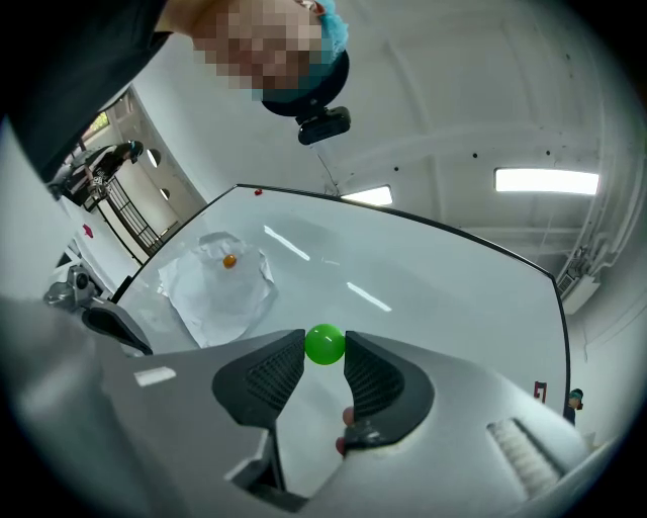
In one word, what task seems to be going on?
Grasping

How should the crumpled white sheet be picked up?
Pinch a raised fold gently

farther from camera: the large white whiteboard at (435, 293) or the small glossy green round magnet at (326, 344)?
the large white whiteboard

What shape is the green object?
The green object looks round.

